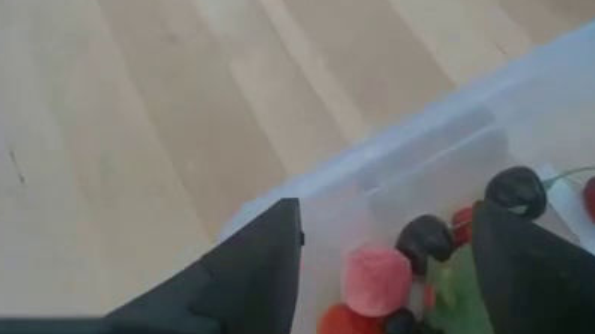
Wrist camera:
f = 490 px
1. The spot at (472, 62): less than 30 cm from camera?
yes
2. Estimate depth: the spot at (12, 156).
Maybe 26.5 cm.
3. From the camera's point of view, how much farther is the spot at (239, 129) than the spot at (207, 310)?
18.1 cm farther.
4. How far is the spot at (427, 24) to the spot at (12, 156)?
It comes to 22.7 cm.
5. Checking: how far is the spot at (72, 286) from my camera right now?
I'd estimate 23.4 cm.
